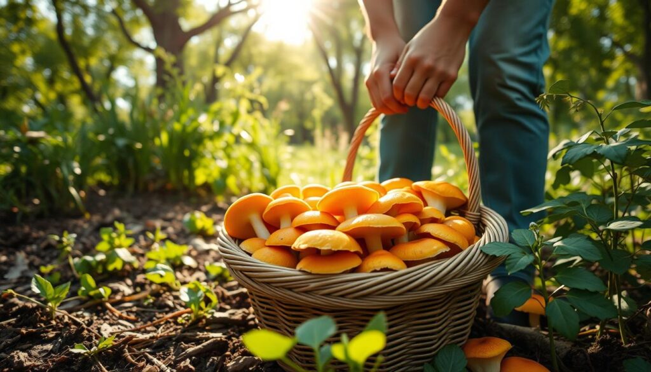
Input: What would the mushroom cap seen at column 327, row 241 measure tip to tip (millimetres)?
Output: 81
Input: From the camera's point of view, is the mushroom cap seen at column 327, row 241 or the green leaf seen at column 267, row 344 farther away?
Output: mushroom cap
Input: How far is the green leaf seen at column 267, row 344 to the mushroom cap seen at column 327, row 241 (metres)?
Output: 0.220
